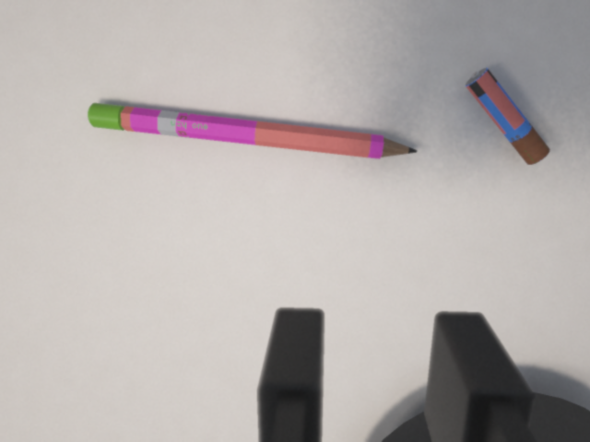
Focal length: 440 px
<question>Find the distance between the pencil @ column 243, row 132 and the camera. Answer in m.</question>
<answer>0.180 m</answer>
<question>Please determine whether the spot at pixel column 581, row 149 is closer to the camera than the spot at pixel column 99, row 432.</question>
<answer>yes</answer>
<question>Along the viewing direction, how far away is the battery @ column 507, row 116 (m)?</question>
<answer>0.170 m</answer>
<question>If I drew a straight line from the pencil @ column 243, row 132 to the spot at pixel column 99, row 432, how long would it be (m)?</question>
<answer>0.181 m</answer>
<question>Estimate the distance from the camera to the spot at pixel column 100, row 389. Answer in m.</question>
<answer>0.233 m</answer>
